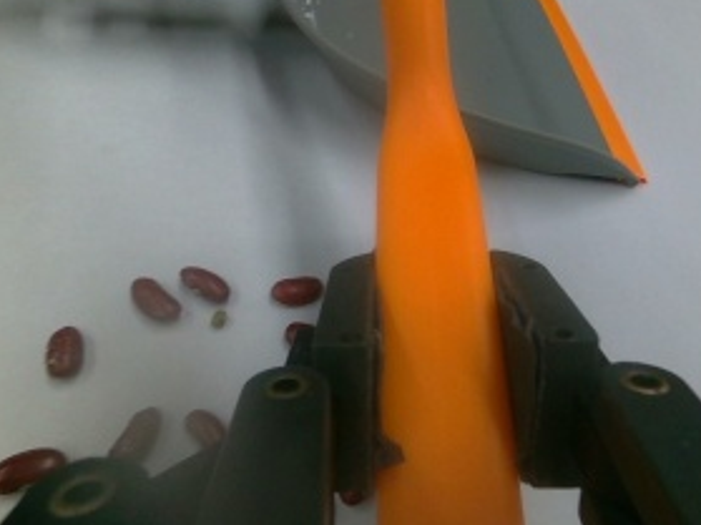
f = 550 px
1. Find the distance between the handle located at (435, 280) and point (551, 149).
A. 33.9 cm
B. 21.2 cm
C. 13.3 cm
C. 13.3 cm
2. So which is further, point (672, 61) or point (330, 320)?
A. point (330, 320)
B. point (672, 61)
B. point (672, 61)
3. Give me the difference in range between point (551, 149) and point (31, 398), the first being farther.
A. 5.3 cm
B. 0.7 cm
C. 2.7 cm
D. 1.3 cm
A. 5.3 cm
4. Estimate the camera's range to the handle located at (435, 280).
A. 15.9 cm
B. 5.0 cm
C. 2.8 cm
D. 8.9 cm
D. 8.9 cm
5. Can you tell if point (403, 134) is more than 20 cm away from the camera?
A. No
B. Yes
A. No
6. Tell me the distance from the camera to point (398, 403).
A. 8.2 cm
B. 39.6 cm
C. 18.0 cm
A. 8.2 cm
